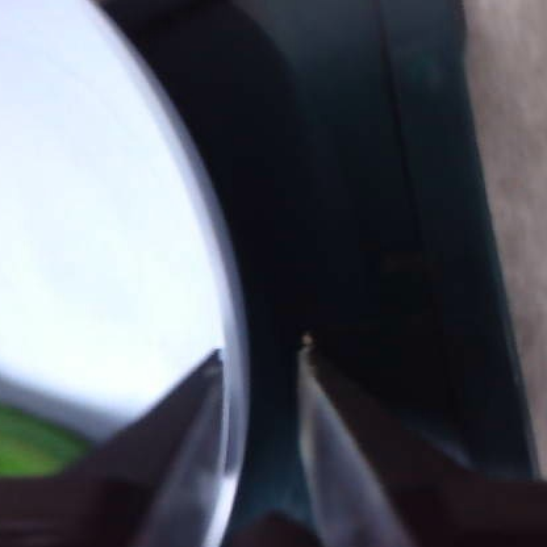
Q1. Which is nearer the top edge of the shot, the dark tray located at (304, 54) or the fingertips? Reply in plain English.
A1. The dark tray located at (304, 54) is nearer the top of the shot than the fingertips.

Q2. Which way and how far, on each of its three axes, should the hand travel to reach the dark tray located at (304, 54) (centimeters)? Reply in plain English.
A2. 1 cm to the right, 7 cm up and 3 cm forward, relative to the hand.

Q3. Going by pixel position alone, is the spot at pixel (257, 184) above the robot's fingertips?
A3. Yes.

